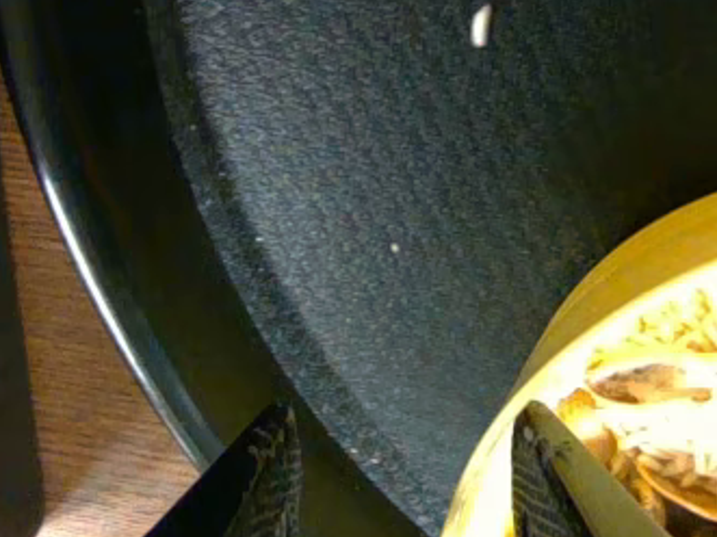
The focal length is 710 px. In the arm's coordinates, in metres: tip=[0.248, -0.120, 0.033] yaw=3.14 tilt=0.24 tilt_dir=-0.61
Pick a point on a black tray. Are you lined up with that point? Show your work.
Black tray: pixel (345, 187)
Going straight down, the gripper lands at: (447, 303)
Offset right in the picture ~ -0.019 m
Offset up in the picture ~ 0.022 m
Picture right, in the arm's axes = (cos(yaw), sin(yaw)) = (cos(3.14), sin(3.14)) = (-1.000, 0.002)
Picture up, in the arm's axes = (-sin(yaw), cos(yaw)) = (-0.002, -1.000)
Move = offset right * picture right + offset up * picture up = -0.019 * (-1.000, 0.002) + 0.022 * (-0.002, -1.000) = (0.019, -0.022) m
Target = tip + move = (0.248, -0.120) + (0.019, -0.022) = (0.267, -0.142) m
Length of the move = sqrt(0.019**2 + (-0.022)**2) = 0.029 m
Lined up (within 0.02 m)? 0.029 >= 0.02, so no
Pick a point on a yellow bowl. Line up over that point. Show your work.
Yellow bowl: pixel (709, 243)
Going straight down, the gripper lands at: (447, 303)
Offset right in the picture ~ 0.039 m
Offset up in the picture ~ 0.026 m
Picture right, in the arm's axes = (cos(yaw), sin(yaw)) = (cos(3.14), sin(3.14)) = (-1.000, 0.002)
Picture up, in the arm's axes = (-sin(yaw), cos(yaw)) = (-0.002, -1.000)
Move = offset right * picture right + offset up * picture up = 0.039 * (-1.000, 0.002) + 0.026 * (-0.002, -1.000) = (-0.039, -0.026) m
Target = tip + move = (0.248, -0.120) + (-0.039, -0.026) = (0.209, -0.146) m
Length of the move = sqrt((-0.039)**2 + (-0.026)**2) = 0.047 m
Lined up before moving (within 0.02 m)? 0.047 >= 0.02, so no
